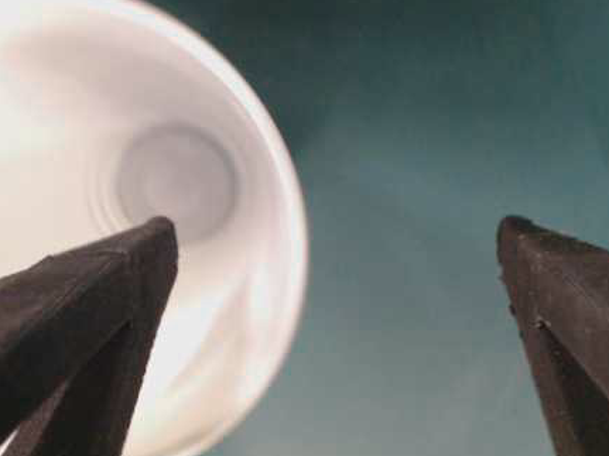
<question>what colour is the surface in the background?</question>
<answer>dark teal green</answer>
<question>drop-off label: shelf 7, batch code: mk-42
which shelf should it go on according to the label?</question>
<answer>it should go on shelf 7.</answer>
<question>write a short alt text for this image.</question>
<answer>a close-up of a round white container between and behind the dark fingers of a gripper.</answer>
<question>Range to the cup at (78, 133) (centimetres)? Return JSON.</question>
<answer>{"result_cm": 21.3}</answer>
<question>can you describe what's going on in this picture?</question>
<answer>a round white dish or cup with a raised rim sits on the left, cut off by the edge of the photo. two dark gripper fingers come in from the lower left and right, and one of them overlaps the white item. the rest of the view is a plain, slightly blurry surface.</answer>
